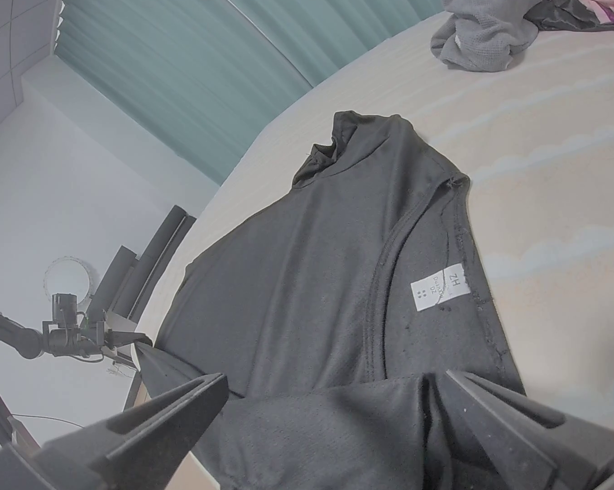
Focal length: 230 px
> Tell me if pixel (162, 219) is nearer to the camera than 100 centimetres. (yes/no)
no
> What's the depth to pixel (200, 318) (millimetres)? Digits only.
344
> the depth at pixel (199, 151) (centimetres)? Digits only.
236.6
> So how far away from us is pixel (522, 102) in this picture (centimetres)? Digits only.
14.5
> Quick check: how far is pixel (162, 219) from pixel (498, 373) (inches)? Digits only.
104.9
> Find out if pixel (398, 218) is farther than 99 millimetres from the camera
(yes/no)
yes
